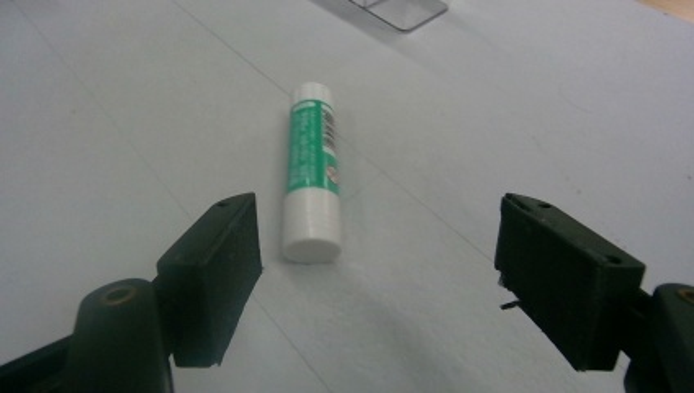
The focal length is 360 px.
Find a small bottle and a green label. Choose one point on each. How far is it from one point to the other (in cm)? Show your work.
Small bottle: pixel (311, 225), depth ≈ 14.8 cm
Green label: pixel (311, 135), depth ≈ 17.4 cm
Difference across the image ≈ 4.2 cm
Depth difference = 17.4 - 14.8 = 2.6 cm
Total distance = √(difference across the image² + depth difference²) = √(4.2² + 2.6²) = 4.9 cm
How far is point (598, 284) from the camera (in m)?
0.066
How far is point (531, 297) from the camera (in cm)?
8.4
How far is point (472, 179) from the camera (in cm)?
19.6
